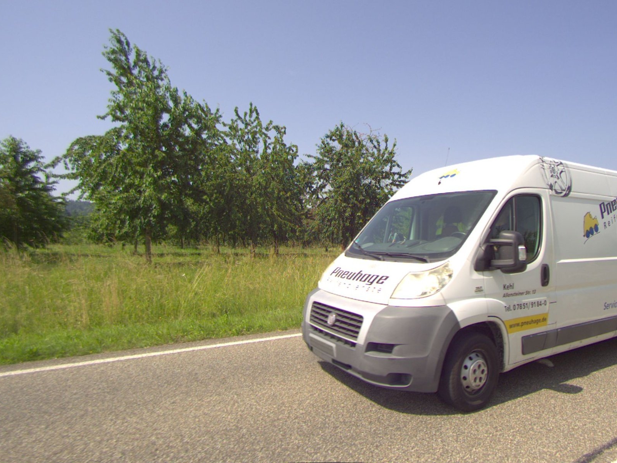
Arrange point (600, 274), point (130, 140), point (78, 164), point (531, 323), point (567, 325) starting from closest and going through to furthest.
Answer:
point (531, 323) < point (567, 325) < point (600, 274) < point (130, 140) < point (78, 164)

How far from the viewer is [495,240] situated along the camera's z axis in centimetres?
582

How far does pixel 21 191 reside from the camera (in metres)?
18.8

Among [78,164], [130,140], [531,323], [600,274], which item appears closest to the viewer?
[531,323]

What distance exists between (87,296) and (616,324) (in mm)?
8752

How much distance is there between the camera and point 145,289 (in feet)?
25.9

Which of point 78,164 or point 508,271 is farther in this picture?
point 78,164

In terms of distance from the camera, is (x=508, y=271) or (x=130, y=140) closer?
(x=508, y=271)

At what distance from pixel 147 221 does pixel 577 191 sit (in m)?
13.8

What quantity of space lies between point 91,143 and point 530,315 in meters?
17.1

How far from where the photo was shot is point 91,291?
8237 millimetres

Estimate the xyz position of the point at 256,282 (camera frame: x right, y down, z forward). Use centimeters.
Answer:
(-121, 114, 897)

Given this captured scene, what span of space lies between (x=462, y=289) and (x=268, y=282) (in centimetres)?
603

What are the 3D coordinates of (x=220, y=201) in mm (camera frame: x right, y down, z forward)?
(-3778, -1225, 16655)

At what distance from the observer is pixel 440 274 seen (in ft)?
14.3

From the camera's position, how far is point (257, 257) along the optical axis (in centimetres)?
1118

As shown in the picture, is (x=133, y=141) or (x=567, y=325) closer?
(x=567, y=325)

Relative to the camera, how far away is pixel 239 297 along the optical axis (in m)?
8.34

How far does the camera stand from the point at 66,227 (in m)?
26.9

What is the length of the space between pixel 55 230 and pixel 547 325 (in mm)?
29852

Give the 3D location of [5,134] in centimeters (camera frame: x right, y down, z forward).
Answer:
(-1335, -412, 1770)

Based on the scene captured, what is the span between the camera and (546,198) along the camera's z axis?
4375 millimetres

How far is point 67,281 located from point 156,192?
5980 mm
